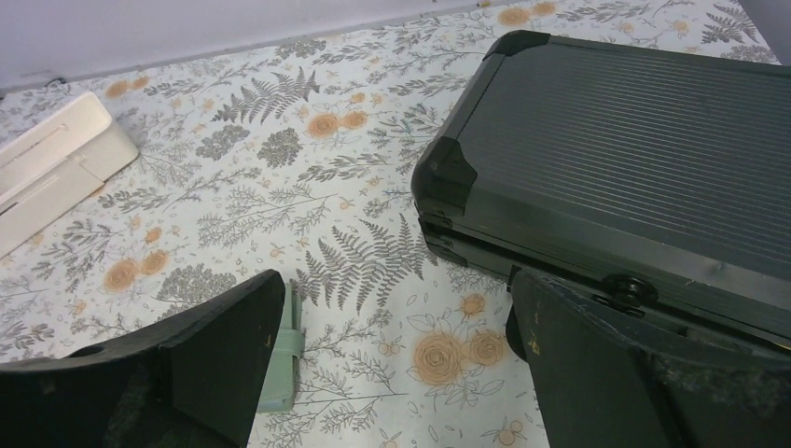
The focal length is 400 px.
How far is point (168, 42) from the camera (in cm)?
64.2
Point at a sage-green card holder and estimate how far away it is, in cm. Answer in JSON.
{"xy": [275, 401], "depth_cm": 32.7}
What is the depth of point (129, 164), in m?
0.537
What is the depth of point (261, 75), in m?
0.578
